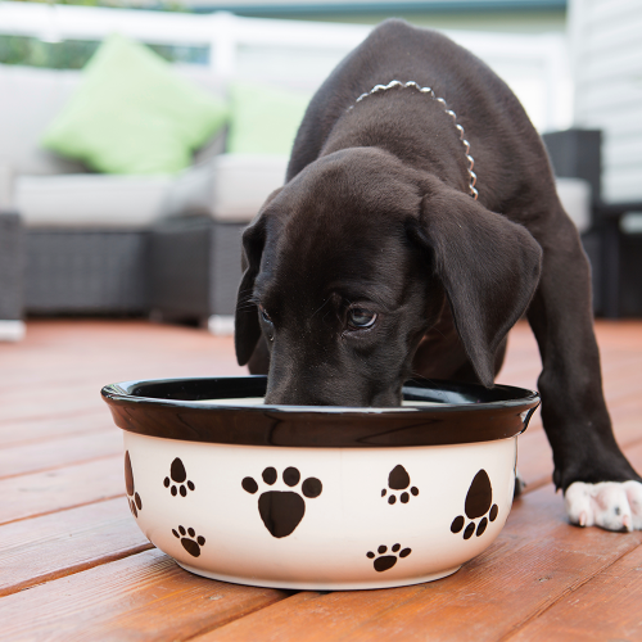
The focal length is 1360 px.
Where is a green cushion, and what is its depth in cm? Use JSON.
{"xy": [134, 113], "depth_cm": 391.6}
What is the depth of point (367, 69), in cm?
151.8
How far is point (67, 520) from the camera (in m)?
1.249
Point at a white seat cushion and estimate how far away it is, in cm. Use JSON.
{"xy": [90, 200], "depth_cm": 361.6}
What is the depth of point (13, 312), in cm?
292.1
